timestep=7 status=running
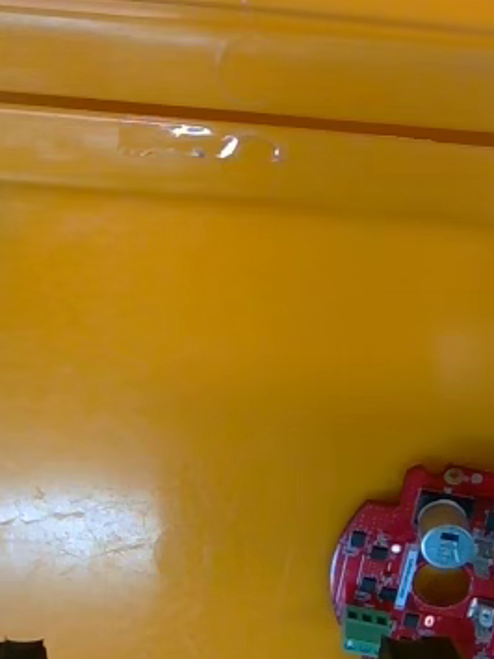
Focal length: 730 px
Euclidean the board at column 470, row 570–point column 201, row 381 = 109 mm
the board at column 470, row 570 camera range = 242 mm
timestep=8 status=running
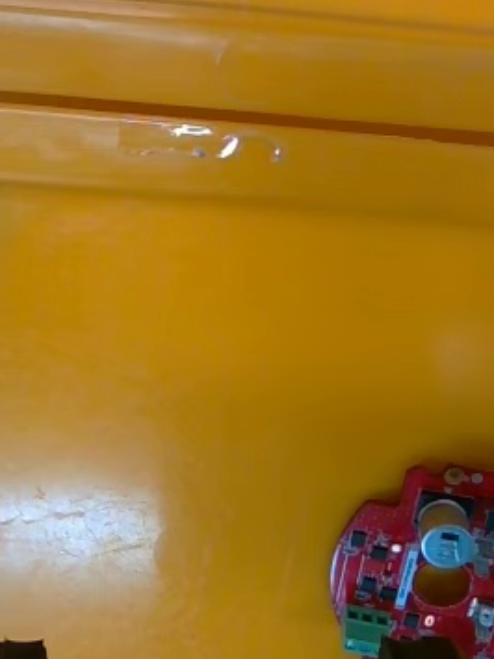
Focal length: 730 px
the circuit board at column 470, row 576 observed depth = 245 mm
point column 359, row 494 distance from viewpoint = 244 mm
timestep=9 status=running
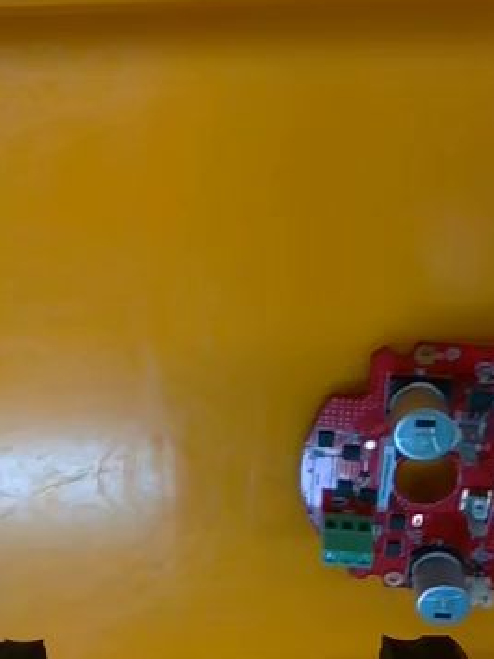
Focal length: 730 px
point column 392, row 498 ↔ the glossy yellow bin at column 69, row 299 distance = 113 mm
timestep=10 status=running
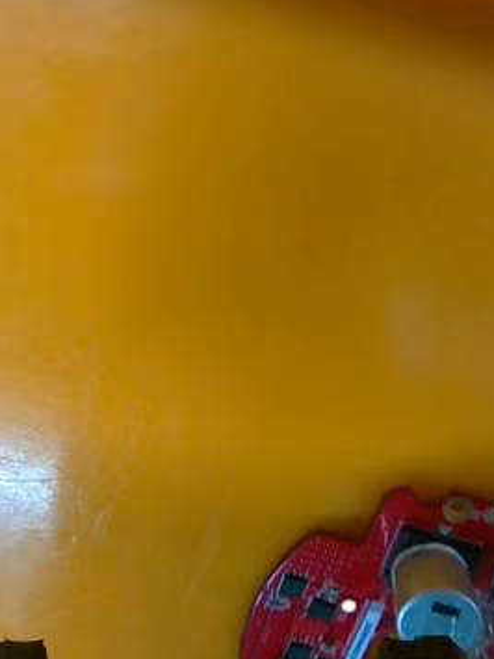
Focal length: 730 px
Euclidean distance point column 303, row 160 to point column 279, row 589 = 92 mm
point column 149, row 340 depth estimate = 134 mm
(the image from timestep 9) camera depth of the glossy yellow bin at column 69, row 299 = 192 mm
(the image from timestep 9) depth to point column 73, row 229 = 183 mm
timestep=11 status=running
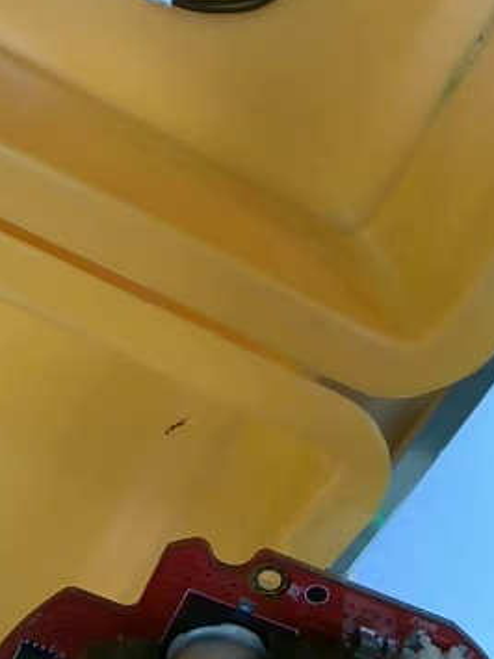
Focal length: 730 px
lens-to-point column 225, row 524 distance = 250 mm
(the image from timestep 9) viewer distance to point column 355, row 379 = 211 mm
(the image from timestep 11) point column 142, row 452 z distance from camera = 255 mm
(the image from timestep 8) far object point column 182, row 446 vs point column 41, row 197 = point column 182, row 446
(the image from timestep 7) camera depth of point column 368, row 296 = 218 mm
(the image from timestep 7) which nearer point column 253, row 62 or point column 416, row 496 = point column 253, row 62
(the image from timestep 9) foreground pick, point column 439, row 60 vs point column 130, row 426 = point column 439, row 60
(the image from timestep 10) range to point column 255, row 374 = 139 mm
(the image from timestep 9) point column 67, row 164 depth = 176 mm
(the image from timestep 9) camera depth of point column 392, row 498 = 223 mm
